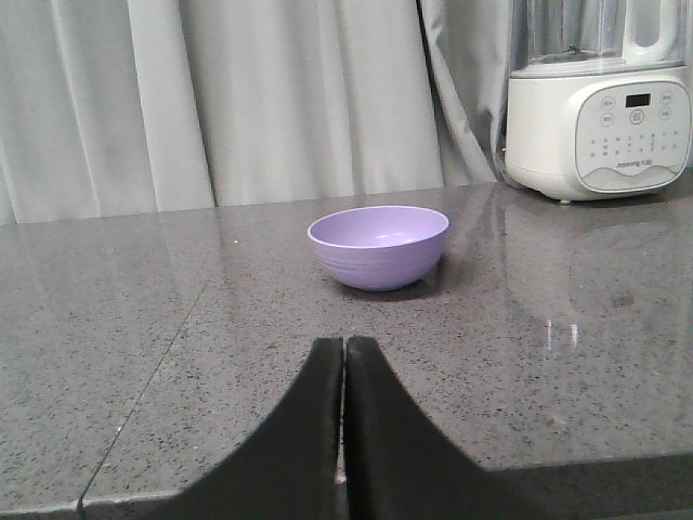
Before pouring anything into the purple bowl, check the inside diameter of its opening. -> Approximately 125 mm
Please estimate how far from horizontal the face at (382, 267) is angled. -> Approximately 67°
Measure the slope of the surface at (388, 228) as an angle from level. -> Approximately 77°
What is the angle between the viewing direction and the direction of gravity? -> Approximately 70°
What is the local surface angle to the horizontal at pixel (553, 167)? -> Approximately 85°
